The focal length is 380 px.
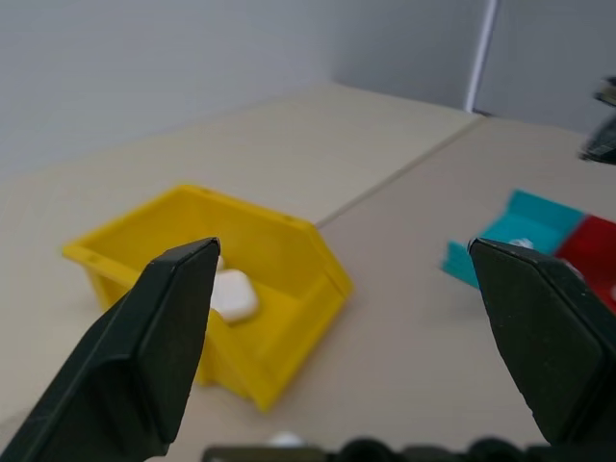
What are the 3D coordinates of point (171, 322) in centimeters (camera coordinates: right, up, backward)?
(-2.5, -1.7, -6.9)

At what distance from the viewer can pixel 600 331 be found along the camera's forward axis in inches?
2.40

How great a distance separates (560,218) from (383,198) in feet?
0.608

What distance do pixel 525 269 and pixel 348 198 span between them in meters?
0.373

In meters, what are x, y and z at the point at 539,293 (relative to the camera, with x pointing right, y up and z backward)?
(0.046, -0.012, -0.074)

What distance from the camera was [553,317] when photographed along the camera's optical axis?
6.9cm

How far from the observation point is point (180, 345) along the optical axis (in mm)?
72

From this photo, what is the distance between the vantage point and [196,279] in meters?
0.083

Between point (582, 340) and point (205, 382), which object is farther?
point (205, 382)

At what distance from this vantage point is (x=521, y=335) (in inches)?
3.11

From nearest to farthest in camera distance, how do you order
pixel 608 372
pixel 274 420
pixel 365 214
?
pixel 608 372
pixel 274 420
pixel 365 214

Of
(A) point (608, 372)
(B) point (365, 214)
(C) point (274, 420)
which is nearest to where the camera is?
(A) point (608, 372)

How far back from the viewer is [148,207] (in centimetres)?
29.2

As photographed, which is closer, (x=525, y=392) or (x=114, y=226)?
(x=525, y=392)

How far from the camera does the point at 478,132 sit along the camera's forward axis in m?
0.663

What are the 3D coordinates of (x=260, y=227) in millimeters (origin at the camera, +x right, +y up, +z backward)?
(-35, 4, -285)

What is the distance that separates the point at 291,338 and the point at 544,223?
1.036 ft

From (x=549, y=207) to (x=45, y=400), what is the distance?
448mm

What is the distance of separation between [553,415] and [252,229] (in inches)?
9.46

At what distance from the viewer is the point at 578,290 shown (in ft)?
0.229

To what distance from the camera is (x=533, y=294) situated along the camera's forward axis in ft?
0.248

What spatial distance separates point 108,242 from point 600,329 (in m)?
0.279

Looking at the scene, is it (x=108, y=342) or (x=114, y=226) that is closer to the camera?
(x=108, y=342)
